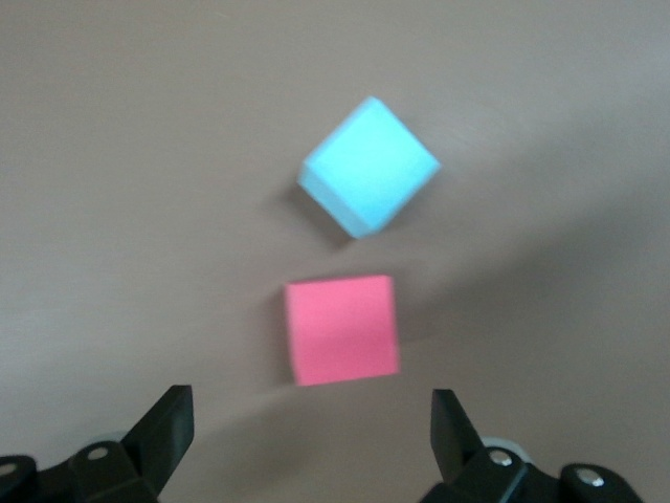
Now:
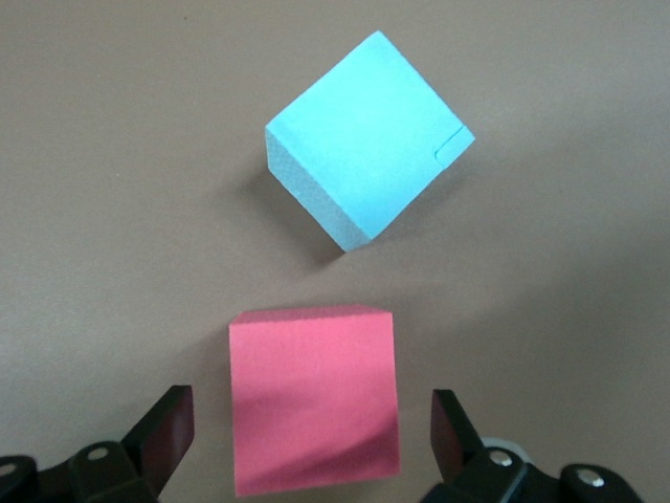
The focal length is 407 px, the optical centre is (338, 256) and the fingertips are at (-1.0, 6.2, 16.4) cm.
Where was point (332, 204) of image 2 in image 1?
[349, 209]
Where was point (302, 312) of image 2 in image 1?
[330, 279]
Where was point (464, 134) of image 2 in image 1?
[434, 163]
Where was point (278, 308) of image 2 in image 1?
[312, 279]
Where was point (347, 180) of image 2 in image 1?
[358, 193]
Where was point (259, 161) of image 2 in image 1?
[294, 179]
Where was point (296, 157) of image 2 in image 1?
[326, 181]
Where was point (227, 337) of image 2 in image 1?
[278, 299]
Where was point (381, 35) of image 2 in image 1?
[376, 100]
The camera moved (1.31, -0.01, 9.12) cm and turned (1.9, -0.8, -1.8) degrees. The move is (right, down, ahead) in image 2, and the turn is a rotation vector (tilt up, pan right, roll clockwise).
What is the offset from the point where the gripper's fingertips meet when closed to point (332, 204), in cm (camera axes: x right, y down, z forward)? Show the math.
In image 1: (349, 209)
Lens distortion: small
Without the rotation = (349, 209) rotated by (-1.9, 0.8, 1.8) degrees = (356, 223)
Parallax in x = 356 - 332 = 24 px
Pixels from centre = 356 - 338 = 18 px
Depth = (focal length * move right - pixels from centre * move ahead) / parallax = (407 * 1.31 - 18 * 9.12) / 24 = (533.17 - 164.16) / 24 = 369.01 / 24 = 15.4 cm
Right of the camera = (x - centre x) * depth / focal length = (332 - 338) * 15.4 / 407 = -0.2 cm
Down from the camera = (y - centre y) * depth / focal length = (204 - 256) * 15.4 / 407 = -2.0 cm
Offset = (right, down, depth) - fingertips = (-0.2, -2.0, 15.4) - (-1.0, 6.2, 16.4) = (0.8, -8.2, -1.0) cm
Between the fingers? no
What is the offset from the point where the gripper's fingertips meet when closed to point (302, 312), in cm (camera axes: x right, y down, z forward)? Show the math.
In image 1: (330, 279)
Lens distortion: small
Without the rotation = (330, 279) rotated by (-1.9, 0.8, 1.8) degrees = (335, 292)
Parallax in x = 335 - 302 = 33 px
Pixels from centre = 335 - 338 = -3 px
Depth = (focal length * move right - pixels from centre * move ahead) / parallax = (407 * 1.31 - (-3) * 9.12) / 33 = (533.17 - (-27.36)) / 33 = 560.53 / 33 = 17.0 cm
Right of the camera = (x - centre x) * depth / focal length = (302 - 338) * 17.0 / 407 = -1.5 cm
Down from the camera = (y - centre y) * depth / focal length = (312 - 256) * 17.0 / 407 = 2.3 cm
Offset = (right, down, depth) - fingertips = (-1.5, 2.3, 17.0) - (-1.0, 6.2, 16.4) = (-0.5, -3.9, 0.6) cm
Between the fingers? no
